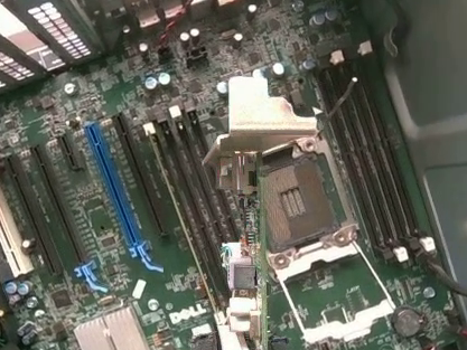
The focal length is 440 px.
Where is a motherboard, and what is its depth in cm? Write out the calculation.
Position in the image: (129, 238)
Endpoints: (7, 302), (400, 137)
Apparent size = sqrt((400 - 7)**2 + (302 - 137)**2) = 426 px
Actual size ~ 30.5 cm
Depth = focal length * actual size / apparent size = 440 * 30.5 / 426 = 31.5 cm
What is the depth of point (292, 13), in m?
0.309
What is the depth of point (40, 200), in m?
0.314
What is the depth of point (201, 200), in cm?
31.4
